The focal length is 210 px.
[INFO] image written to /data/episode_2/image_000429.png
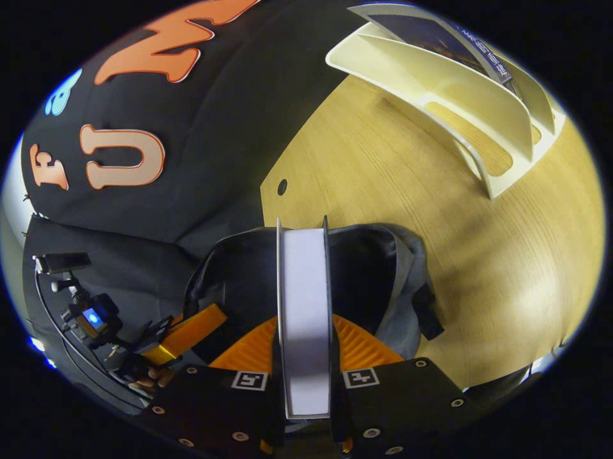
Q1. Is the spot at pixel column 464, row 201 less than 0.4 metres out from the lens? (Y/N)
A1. Y

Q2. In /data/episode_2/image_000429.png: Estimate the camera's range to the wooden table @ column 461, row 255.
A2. 0.195 metres

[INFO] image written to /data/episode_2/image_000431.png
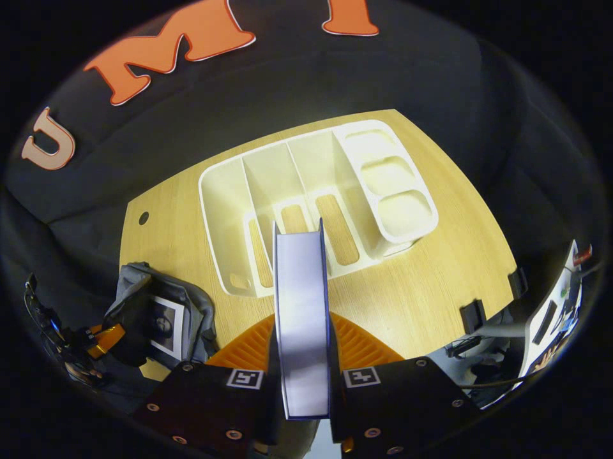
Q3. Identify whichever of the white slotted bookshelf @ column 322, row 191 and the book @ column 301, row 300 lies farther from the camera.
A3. the white slotted bookshelf

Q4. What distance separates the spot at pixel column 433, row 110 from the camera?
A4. 0.531 metres

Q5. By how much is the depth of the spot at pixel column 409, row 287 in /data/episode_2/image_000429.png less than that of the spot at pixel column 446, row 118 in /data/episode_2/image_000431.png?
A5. 0.345 metres

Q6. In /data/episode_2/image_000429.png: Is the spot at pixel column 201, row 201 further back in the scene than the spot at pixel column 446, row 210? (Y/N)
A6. Y

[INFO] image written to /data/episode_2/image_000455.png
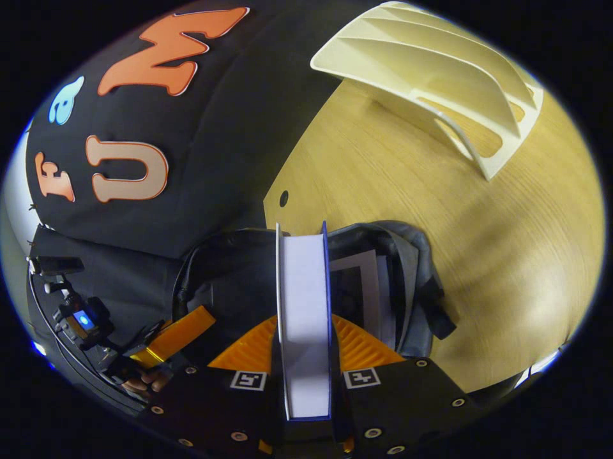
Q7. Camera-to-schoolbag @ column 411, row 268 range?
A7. 0.185 metres

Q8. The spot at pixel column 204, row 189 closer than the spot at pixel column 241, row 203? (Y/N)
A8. Y

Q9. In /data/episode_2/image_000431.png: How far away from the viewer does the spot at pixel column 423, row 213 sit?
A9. 0.263 metres

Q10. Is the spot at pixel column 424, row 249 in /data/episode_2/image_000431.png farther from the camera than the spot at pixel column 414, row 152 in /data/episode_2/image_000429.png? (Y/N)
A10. Y

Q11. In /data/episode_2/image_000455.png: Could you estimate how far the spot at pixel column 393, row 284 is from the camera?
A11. 0.211 metres

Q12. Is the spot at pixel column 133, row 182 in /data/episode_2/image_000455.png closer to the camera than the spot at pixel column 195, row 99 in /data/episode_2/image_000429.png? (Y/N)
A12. N

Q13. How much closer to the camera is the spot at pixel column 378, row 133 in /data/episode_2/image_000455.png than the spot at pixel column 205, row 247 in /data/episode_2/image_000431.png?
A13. 0.138 metres

